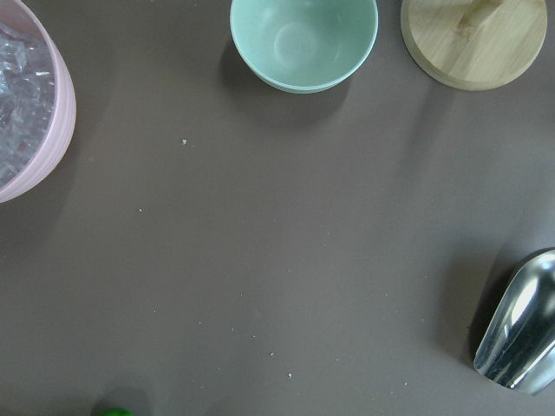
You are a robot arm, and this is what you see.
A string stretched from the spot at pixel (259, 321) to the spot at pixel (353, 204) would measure 15.0 centimeters.
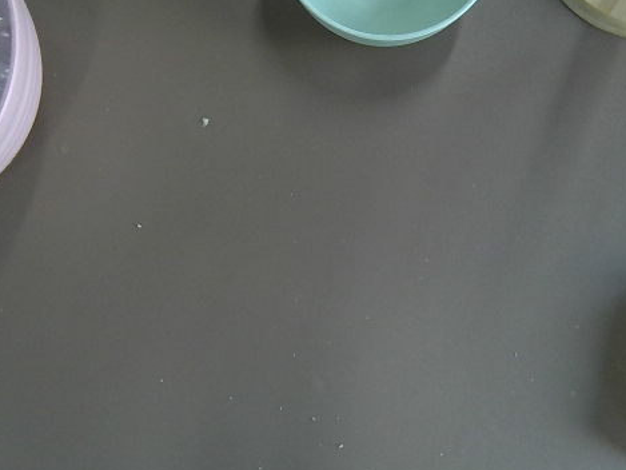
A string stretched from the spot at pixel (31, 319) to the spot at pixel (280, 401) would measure 17.3 centimeters.
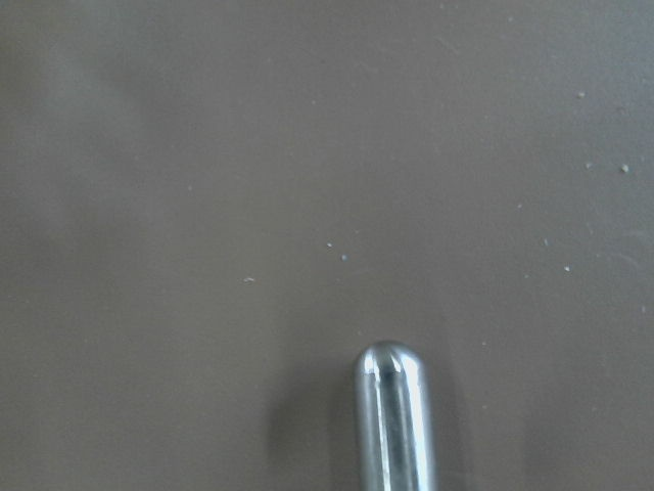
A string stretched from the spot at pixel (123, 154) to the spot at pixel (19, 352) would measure 8.3 centimeters.
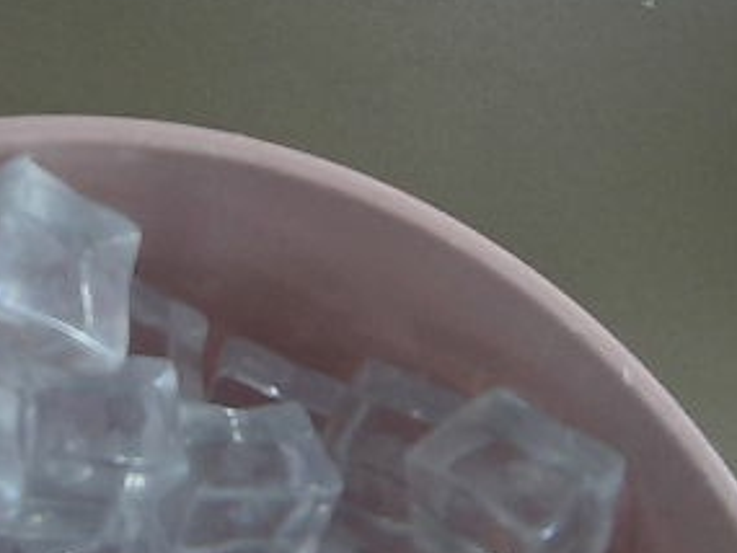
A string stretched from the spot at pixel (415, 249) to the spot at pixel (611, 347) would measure 2.9 centimeters.
